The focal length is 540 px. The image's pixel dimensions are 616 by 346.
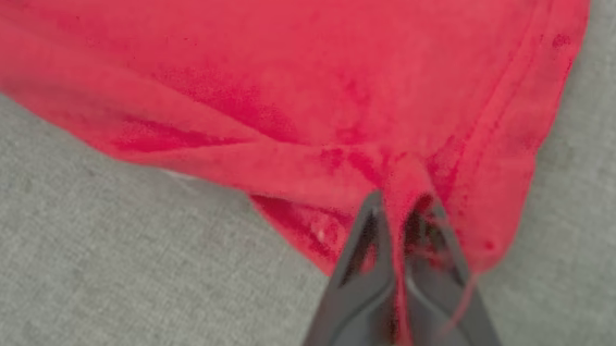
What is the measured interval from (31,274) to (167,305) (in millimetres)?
43

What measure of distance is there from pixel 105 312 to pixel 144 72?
0.241 ft

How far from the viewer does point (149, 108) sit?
0.166 m

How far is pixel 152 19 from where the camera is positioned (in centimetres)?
18.6

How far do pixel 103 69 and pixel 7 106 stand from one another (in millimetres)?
39

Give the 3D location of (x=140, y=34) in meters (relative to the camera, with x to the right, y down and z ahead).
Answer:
(-0.054, -0.046, 0.184)

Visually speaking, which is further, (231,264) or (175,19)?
(175,19)

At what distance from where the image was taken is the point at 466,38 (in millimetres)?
159

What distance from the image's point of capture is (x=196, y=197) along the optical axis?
16.2cm

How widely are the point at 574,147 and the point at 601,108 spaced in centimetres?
1.6

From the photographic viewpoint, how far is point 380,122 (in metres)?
0.153

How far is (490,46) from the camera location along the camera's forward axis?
0.157 m

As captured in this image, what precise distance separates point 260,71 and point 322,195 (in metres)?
0.054

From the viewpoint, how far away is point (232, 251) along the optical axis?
0.506 feet

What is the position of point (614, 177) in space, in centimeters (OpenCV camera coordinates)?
(8.7, 0.1, 14.0)

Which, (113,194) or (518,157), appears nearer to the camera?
(518,157)

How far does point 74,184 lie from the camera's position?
6.78 inches

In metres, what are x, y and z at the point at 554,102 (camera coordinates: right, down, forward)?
(0.072, -0.021, 0.147)

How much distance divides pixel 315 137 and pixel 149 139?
0.163 feet

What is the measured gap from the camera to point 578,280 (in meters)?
0.132
